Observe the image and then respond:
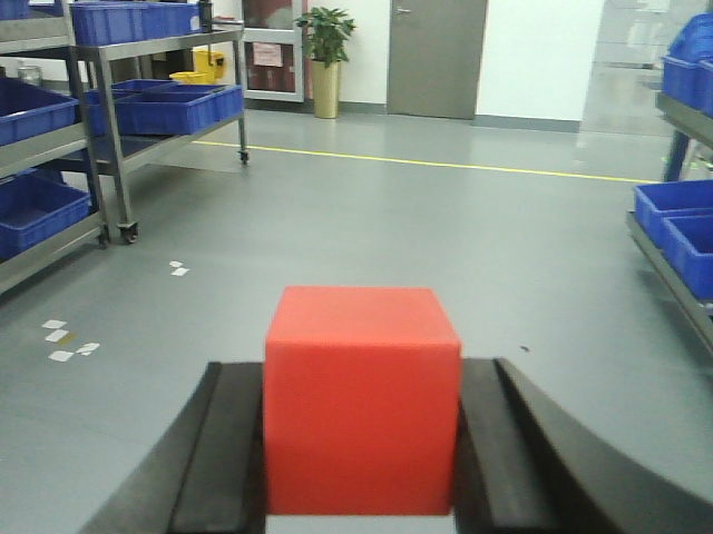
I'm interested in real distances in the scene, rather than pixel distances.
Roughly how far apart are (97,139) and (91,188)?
0.234 m

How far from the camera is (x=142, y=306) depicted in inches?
83.09

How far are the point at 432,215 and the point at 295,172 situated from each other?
1118 mm

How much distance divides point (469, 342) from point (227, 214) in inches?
63.80

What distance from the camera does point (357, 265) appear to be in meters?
2.422

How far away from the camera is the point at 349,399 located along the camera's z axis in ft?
0.302

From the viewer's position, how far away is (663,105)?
212.4cm

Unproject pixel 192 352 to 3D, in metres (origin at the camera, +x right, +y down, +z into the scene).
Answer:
(-0.532, 0.342, 1.847)

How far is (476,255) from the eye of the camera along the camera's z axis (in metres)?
2.516

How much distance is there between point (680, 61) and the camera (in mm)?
1921

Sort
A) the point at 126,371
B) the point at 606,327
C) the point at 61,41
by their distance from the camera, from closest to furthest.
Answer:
the point at 126,371
the point at 606,327
the point at 61,41

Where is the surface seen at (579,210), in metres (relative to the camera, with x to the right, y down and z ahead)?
(1.228, -0.206, 3.034)

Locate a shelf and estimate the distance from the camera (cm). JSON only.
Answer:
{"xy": [45, 144], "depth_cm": 220.6}

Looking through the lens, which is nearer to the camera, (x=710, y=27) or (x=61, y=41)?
(x=710, y=27)

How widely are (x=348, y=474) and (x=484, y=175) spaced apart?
3.677 m

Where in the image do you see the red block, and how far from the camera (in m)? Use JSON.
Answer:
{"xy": [362, 417], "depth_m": 0.093}

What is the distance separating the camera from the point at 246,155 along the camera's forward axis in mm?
3886

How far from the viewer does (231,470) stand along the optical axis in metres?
0.092

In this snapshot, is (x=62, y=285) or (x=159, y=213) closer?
(x=62, y=285)
